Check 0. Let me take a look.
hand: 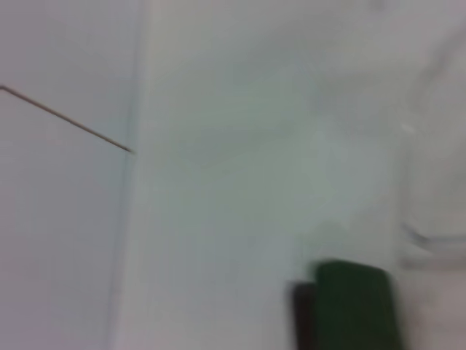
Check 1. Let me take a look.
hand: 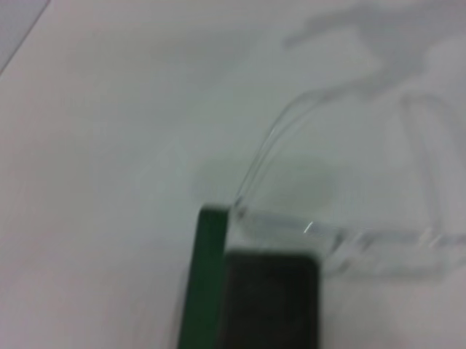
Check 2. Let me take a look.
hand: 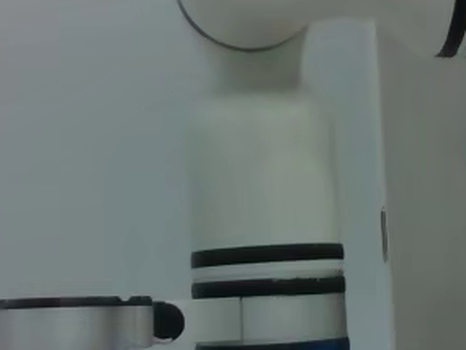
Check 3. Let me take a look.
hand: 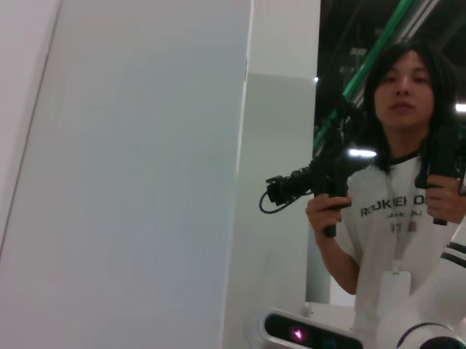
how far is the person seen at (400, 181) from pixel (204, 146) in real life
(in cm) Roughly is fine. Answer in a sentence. They're about 50 cm apart.
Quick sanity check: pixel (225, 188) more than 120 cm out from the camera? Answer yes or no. No.
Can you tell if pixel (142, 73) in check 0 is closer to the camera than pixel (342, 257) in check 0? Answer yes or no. No.
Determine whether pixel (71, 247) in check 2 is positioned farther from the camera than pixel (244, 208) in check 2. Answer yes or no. Yes.
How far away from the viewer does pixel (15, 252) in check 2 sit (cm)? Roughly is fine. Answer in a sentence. It's roughly 81 cm from the lens.
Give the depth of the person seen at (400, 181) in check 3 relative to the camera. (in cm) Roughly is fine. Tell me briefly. About 105 cm from the camera.
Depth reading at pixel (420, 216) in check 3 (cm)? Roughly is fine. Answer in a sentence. That's 98 cm.
